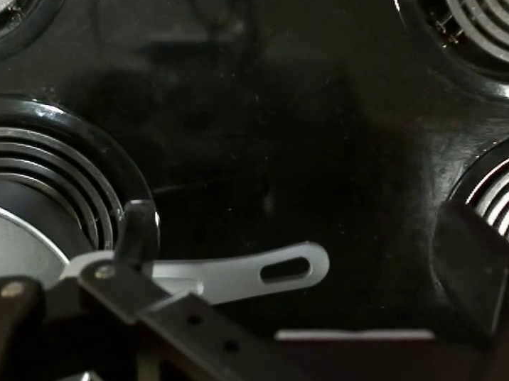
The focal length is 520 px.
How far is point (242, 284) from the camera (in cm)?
33.7
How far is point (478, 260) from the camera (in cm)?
13.4
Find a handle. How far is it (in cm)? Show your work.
Location: (222, 279)
Edges: (239, 257), (244, 298)
Size in pixels = √((244 − 239)² + (298 − 257)²) = 41 px
Actual size ≈ 2.7 cm
Depth = focal length × actual size / size in pixels = 520 × 2.7 / 41 = 34.2 cm
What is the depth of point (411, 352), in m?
0.092
